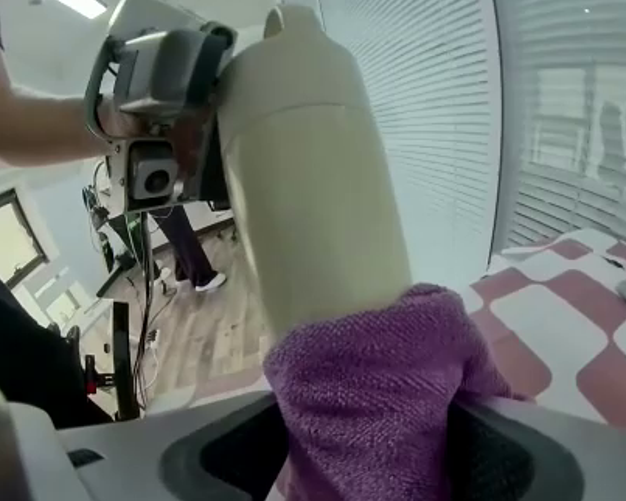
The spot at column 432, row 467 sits 5.1 centimetres from the camera.
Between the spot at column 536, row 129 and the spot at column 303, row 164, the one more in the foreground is the spot at column 303, row 164.
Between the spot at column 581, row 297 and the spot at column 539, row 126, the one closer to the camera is the spot at column 581, row 297.
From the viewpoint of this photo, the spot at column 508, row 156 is 35.8 centimetres away.
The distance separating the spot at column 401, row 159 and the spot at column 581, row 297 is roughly 77.0 centimetres.
